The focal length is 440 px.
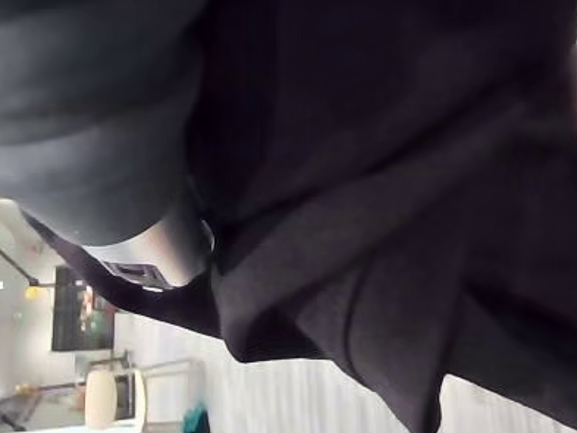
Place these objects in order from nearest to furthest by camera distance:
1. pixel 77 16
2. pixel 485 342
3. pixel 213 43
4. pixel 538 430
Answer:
pixel 77 16
pixel 213 43
pixel 485 342
pixel 538 430

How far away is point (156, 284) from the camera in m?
0.09

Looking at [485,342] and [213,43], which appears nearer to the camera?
[213,43]

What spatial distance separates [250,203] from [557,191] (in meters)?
0.14

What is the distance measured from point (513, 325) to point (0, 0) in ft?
0.58

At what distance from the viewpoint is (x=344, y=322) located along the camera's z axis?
110mm

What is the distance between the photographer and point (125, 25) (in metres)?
0.06

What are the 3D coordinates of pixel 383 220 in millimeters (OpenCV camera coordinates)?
(17, 1, 85)

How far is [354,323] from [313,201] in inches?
1.52

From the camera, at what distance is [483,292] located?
170 millimetres

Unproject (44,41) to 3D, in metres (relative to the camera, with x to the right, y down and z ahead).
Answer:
(-0.035, -0.025, 0.057)

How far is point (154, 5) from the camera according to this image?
6.5cm

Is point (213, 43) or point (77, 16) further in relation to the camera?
point (213, 43)

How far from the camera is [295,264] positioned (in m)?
0.08

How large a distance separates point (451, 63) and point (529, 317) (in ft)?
0.38

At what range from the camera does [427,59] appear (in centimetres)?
9.4

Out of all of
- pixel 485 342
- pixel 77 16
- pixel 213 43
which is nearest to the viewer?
pixel 77 16

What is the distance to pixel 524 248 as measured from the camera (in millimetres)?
176

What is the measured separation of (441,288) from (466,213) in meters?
0.04

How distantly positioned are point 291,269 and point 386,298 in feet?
0.11

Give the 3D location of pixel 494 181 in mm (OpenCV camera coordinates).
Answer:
(71, -13, 171)

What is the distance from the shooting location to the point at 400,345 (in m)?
0.11
